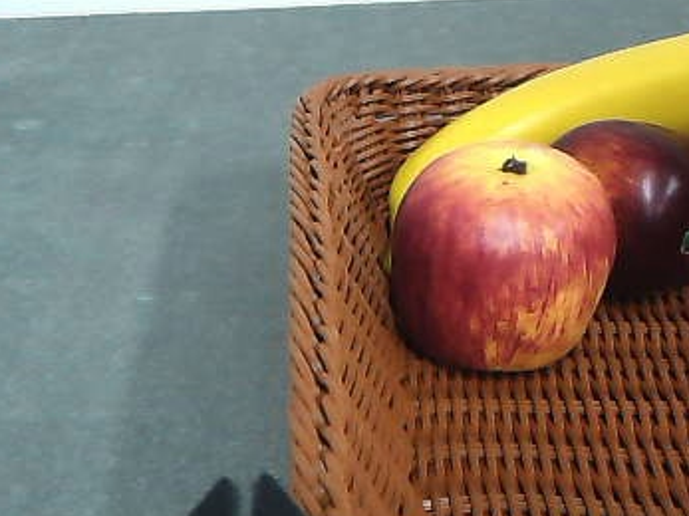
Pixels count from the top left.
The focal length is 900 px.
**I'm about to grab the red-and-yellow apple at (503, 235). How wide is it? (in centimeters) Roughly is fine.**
About 7cm

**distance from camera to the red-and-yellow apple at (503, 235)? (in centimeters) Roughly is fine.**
About 27cm

